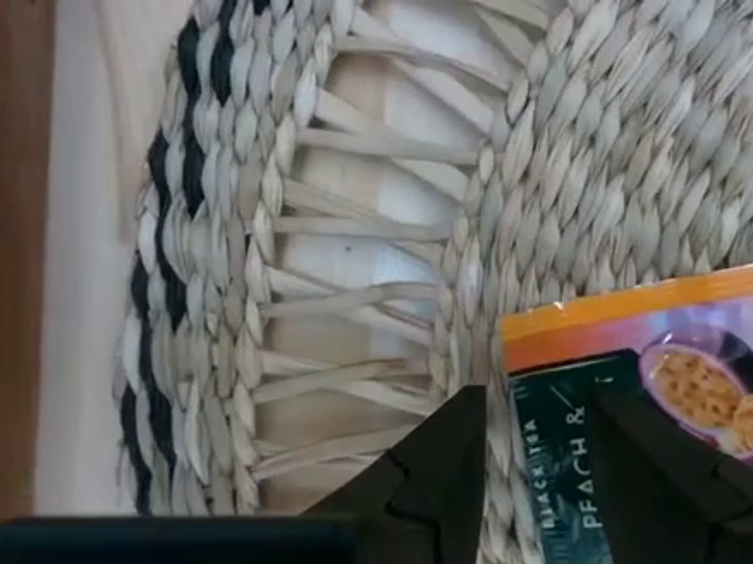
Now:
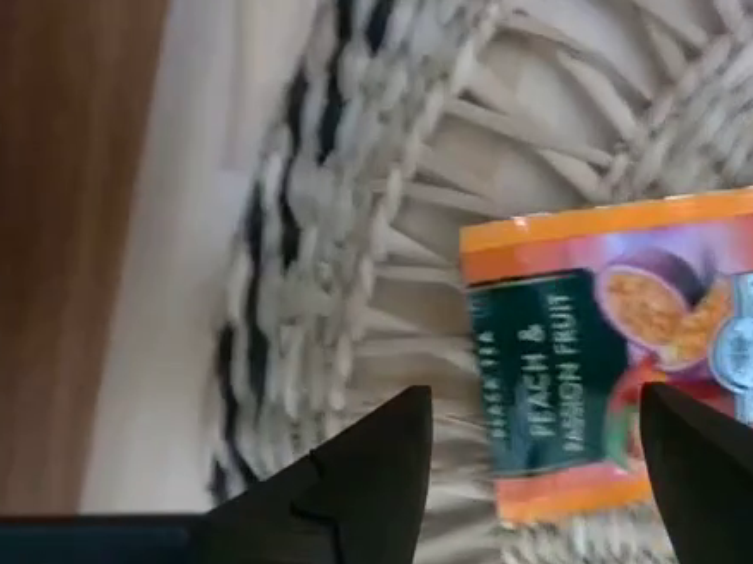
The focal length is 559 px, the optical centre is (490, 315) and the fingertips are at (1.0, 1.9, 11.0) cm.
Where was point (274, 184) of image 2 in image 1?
[150, 246]
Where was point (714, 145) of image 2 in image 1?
[581, 119]
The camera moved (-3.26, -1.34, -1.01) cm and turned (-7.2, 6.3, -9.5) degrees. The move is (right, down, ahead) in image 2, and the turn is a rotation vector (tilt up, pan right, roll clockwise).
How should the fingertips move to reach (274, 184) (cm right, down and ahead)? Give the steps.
Same point in image 1: (150, 246)
Lens distortion: small
Corrected for the turn = (150, 246) rotated by (7.2, -6.3, 9.5) degrees = (71, 97)
Disparity in x = 71 - 274 = -203 px
Pixels from centre = 71 - 490 = -419 px
Depth = (focal length * move right - pixels from centre * move ahead) / disparity = (559 * (-3.26) - (-419) * (-1.01)) / (-203) = (-1822.34 - 423.19) / (-203) = -2245.53 / (-203) = 11.1 cm
Right of the camera = (x - centre x) * depth / focal length = (274 - 490) * 11.1 / 559 = -4.3 cm
Down from the camera = (y - centre y) * depth / focal length = (184 - 315) * 11.1 / 559 = -2.6 cm
From the fingertips = (right, down, depth) - fingertips = (-4.3, -2.6, 11.1) - (1.0, 1.9, 11.0) = (-5.3, -4.5, 0.1) cm
If I closed now, would that point be between the fingertips? no
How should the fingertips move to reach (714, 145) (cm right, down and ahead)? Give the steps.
Same point in image 1: (581, 119)
Lens distortion: small
Corrected for the turn = (581, 119) rotated by (7.2, -6.3, 9.5) degrees = (560, 54)
Disparity in x = 560 - 714 = -154 px
Pixels from centre = 560 - 490 = 70 px
Depth = (focal length * move right - pixels from centre * move ahead) / disparity = (559 * (-3.26) - 70 * (-1.01)) / (-154) = (-1822.34 - (-70.7)) / (-154) = -1751.64 / (-154) = 11.4 cm
Right of the camera = (x - centre x) * depth / focal length = (714 - 490) * 11.4 / 559 = 4.6 cm
Down from the camera = (y - centre y) * depth / focal length = (145 - 315) * 11.4 / 559 = -3.5 cm
From the fingertips = (right, down, depth) - fingertips = (4.6, -3.5, 11.4) - (1.0, 1.9, 11.0) = (3.6, -5.4, 0.4) cm
If I closed now, would that point be between the fingertips? no
